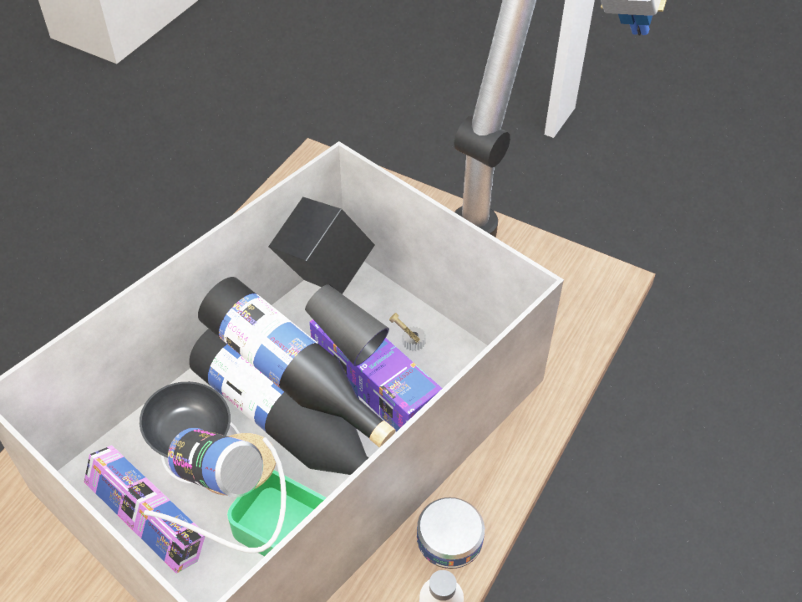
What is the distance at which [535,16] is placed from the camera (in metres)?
3.247

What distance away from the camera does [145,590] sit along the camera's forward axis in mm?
1048

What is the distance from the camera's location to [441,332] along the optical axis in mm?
1427

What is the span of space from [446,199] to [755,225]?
4.366 feet

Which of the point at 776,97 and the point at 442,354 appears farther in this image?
the point at 776,97

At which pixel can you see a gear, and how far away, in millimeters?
(411, 342), 1393 millimeters

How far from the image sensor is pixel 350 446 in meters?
1.218

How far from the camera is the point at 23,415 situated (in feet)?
3.813

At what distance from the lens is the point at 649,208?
8.665 feet

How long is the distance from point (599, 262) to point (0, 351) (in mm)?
1524

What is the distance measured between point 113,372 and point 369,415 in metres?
0.351

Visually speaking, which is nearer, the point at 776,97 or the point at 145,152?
the point at 145,152

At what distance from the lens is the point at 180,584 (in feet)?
3.834

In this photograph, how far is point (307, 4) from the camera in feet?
10.781

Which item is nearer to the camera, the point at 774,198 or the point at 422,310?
the point at 422,310

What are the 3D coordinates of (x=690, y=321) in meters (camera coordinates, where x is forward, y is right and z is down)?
(2.380, 0.727, 0.051)

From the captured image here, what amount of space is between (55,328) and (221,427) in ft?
4.128

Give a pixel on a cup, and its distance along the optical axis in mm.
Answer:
(346, 324), 1255 mm

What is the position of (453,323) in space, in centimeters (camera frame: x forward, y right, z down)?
(143.8, 7.9, 3.4)
